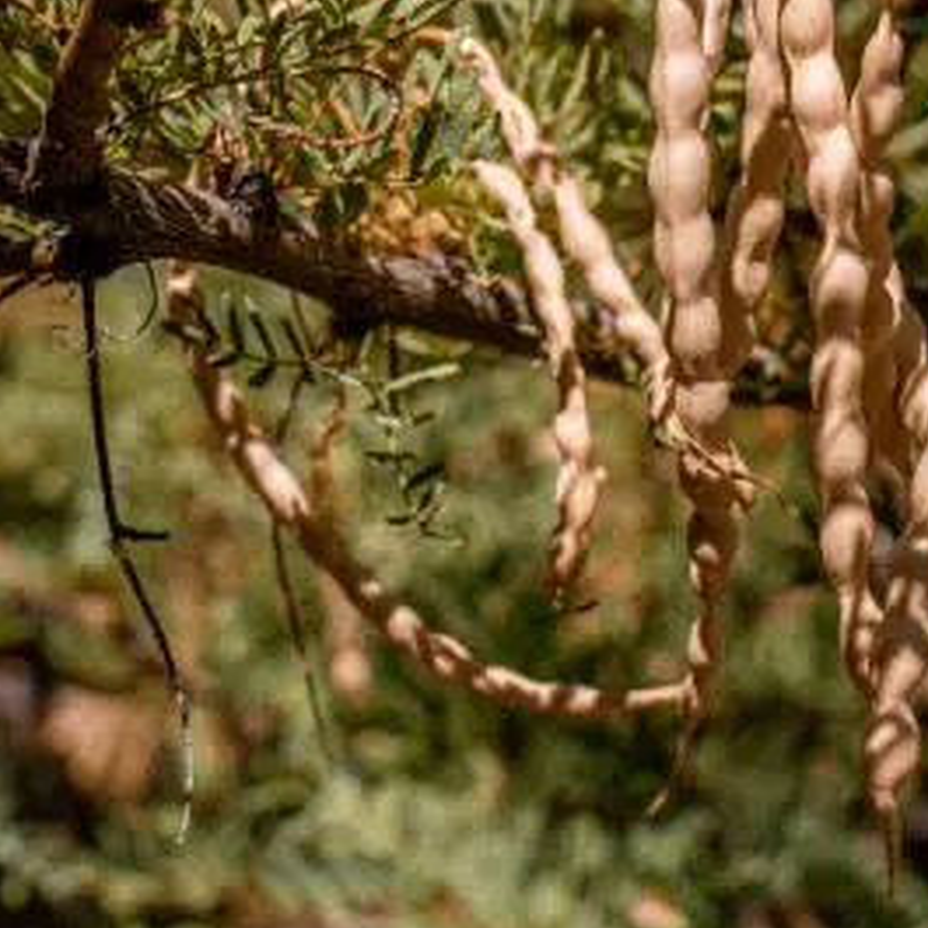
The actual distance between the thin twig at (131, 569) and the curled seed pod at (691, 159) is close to four inches.
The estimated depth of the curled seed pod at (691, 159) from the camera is sixteen inches.
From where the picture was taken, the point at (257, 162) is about eighteen inches away.
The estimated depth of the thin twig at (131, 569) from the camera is seventeen inches.
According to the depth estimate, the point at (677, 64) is sixteen inches from the camera.
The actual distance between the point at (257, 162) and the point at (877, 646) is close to five inches.
